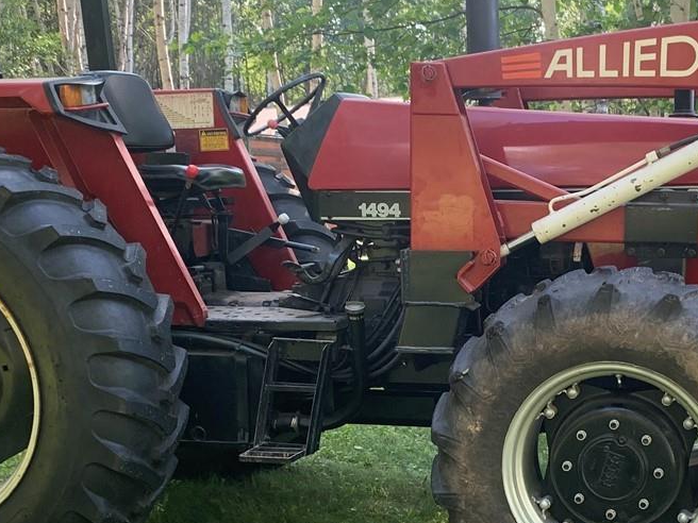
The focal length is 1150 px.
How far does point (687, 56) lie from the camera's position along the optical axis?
3652 mm

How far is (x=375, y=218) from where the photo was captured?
176 inches

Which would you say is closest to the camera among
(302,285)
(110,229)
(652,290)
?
(652,290)

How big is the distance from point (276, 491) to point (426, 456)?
40.0 inches

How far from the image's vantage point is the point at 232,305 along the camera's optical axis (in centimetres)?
469

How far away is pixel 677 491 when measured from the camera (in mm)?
3416

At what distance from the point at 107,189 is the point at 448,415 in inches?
60.9

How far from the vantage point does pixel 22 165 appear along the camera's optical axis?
4.04 m

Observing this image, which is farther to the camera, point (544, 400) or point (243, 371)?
point (243, 371)

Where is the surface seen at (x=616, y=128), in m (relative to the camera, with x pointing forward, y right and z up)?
(4.16, 0.97, 0.48)

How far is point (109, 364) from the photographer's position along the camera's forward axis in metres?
3.70

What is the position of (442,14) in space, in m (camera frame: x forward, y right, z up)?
(8.84, 0.72, 1.82)

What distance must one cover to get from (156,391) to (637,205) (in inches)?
66.0

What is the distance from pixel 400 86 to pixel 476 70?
175 inches

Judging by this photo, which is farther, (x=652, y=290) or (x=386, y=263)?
(x=386, y=263)

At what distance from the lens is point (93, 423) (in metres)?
3.66

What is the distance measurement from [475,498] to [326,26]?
18.1ft

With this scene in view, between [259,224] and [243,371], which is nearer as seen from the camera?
[243,371]

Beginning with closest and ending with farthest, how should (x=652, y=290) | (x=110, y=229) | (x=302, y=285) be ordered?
(x=652, y=290) < (x=110, y=229) < (x=302, y=285)

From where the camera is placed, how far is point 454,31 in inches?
336

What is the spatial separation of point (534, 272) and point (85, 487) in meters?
1.73

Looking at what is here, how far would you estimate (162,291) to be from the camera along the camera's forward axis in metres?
4.34

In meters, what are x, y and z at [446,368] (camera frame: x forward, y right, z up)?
(4.27, 0.36, -0.40)
